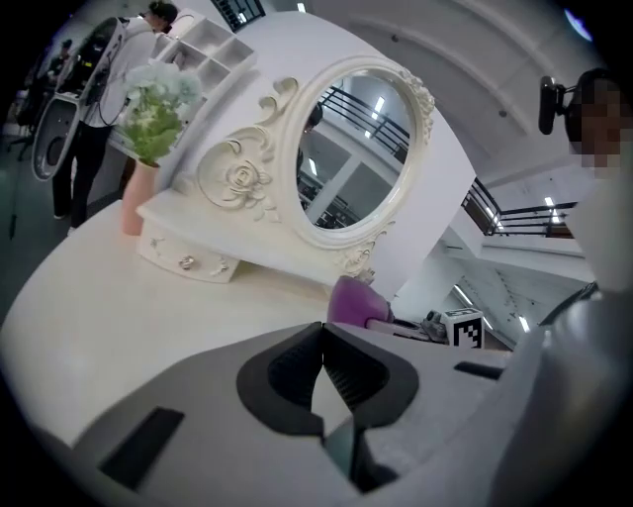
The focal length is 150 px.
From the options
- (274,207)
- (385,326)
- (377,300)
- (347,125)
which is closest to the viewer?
(385,326)

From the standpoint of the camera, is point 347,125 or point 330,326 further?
point 347,125

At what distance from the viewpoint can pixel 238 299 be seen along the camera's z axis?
264 mm

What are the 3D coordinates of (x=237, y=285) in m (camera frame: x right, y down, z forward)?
(-0.173, 0.075, 0.293)

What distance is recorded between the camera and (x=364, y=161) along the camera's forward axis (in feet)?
8.965

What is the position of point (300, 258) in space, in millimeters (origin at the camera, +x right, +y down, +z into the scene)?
(-57, 26, 458)

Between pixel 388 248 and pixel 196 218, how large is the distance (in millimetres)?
714

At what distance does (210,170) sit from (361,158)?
10.565 feet

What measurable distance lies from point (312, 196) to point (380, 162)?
1.601 metres

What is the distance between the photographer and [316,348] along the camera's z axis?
0.089 m

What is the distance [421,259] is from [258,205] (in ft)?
3.305

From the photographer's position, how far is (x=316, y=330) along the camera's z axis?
0.306 ft

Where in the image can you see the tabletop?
[118,306]

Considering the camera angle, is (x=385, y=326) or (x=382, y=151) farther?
(x=382, y=151)

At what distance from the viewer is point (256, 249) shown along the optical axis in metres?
0.297

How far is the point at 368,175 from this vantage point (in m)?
2.835

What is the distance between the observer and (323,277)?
0.435 m

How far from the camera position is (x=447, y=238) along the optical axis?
2.680 metres

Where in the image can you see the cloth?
(355, 299)
